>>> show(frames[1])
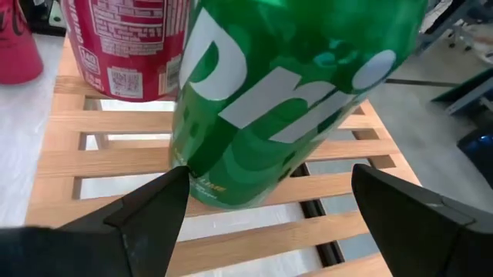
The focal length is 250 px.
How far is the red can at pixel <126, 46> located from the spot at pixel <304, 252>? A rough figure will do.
Roughly 0.30 metres in a straight line.

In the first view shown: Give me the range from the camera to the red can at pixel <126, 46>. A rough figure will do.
Looks like 0.12 metres.

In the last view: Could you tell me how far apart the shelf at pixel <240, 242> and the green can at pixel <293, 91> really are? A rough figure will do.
About 0.09 metres.

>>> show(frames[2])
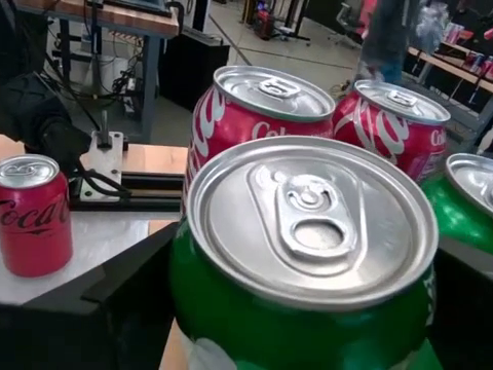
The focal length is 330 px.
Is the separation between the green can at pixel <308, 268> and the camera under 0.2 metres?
Yep

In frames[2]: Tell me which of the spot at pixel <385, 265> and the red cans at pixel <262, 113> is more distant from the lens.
The red cans at pixel <262, 113> is the farther one.

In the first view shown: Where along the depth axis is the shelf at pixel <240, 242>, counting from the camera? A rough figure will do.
I'd say 0.13 metres.

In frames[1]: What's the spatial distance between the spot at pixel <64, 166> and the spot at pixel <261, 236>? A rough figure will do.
Looks like 0.10 metres.

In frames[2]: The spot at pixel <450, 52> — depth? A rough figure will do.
It's roughly 2.91 metres from the lens.

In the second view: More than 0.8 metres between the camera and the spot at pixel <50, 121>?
Nope

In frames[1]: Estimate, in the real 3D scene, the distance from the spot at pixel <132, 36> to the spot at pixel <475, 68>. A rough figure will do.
~4.42 metres

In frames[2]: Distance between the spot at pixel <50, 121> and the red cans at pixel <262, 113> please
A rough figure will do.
It's about 0.33 metres.

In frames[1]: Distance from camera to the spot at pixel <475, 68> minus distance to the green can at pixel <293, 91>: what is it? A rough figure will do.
By about 3.15 metres.

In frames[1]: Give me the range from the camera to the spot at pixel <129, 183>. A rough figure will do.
Somewhere near 0.29 metres.

